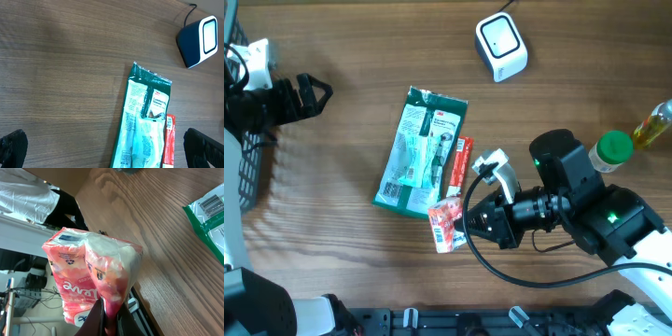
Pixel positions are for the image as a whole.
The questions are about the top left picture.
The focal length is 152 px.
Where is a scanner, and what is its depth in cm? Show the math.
Location: (199, 41)
Edges: (187, 67), (207, 16)
Apparent span = √((207 - 187)² + (67 - 16)²) = 55 px
Actual span ≈ 14.3 cm
Depth = focal length · actual span / apparent span = 152 · 14.3 / 55 = 39.5 cm
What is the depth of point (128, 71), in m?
0.37
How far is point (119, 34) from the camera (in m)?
0.38
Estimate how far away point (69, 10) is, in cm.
33.3
